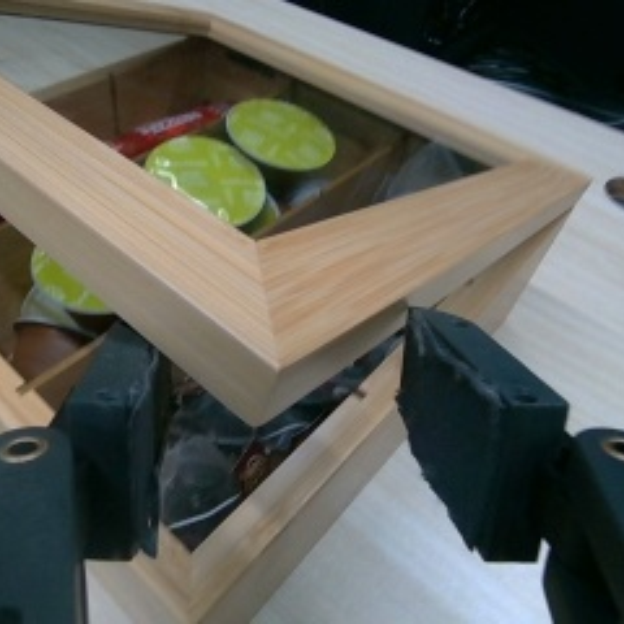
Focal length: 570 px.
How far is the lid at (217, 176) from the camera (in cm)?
25.3
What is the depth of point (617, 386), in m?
0.270
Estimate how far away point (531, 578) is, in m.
0.207
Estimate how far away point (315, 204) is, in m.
0.234
